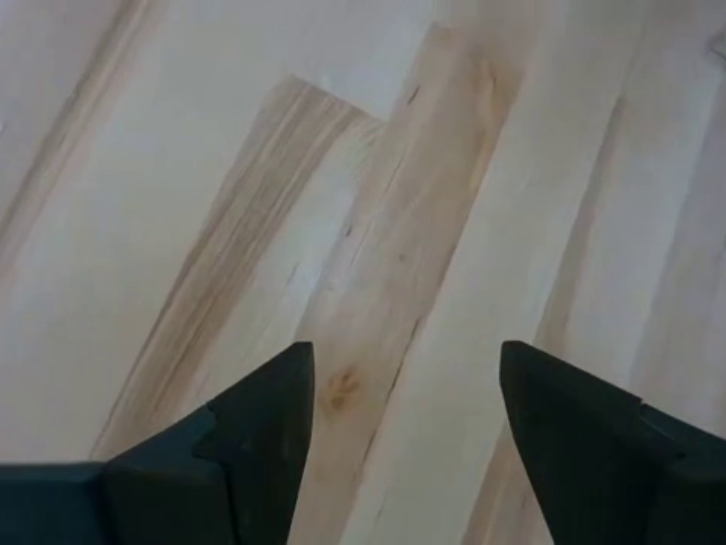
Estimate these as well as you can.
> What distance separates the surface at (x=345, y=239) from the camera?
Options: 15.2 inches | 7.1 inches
7.1 inches
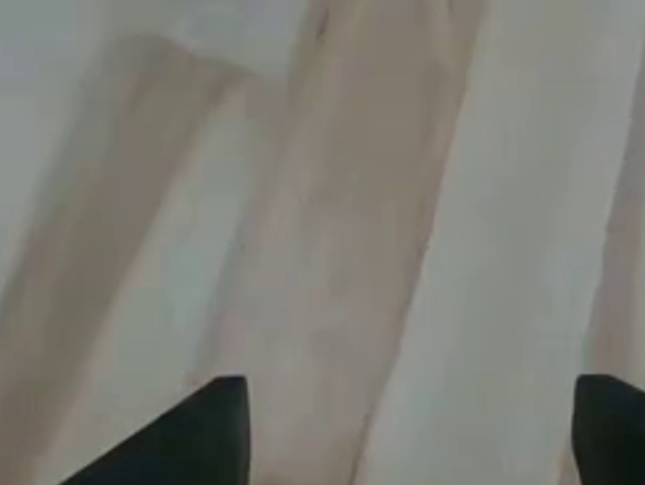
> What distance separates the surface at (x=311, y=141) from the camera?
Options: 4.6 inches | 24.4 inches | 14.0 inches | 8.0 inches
8.0 inches
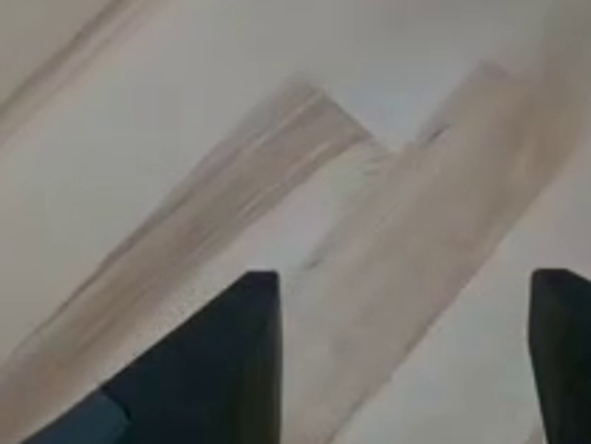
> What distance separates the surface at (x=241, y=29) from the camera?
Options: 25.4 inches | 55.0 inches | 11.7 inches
11.7 inches
